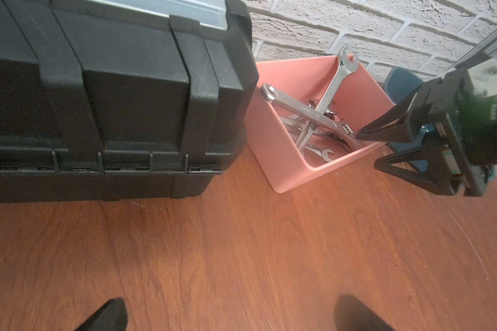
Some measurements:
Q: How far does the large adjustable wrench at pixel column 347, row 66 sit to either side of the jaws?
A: right: 19.2cm
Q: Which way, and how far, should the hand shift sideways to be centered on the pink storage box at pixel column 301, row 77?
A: right: 10.9cm
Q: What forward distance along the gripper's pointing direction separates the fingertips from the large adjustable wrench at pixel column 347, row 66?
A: 35.0cm
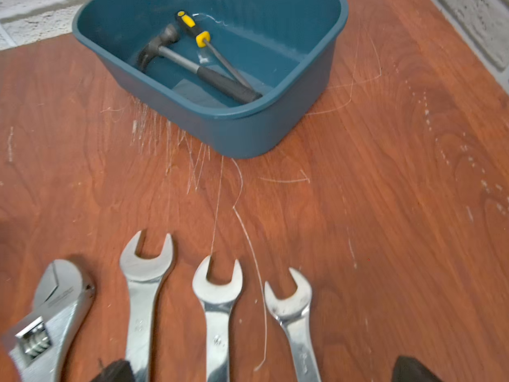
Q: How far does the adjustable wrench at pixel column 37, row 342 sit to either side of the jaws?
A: left: 15.6cm
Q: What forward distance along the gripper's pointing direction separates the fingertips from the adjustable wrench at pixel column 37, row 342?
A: 6.7cm
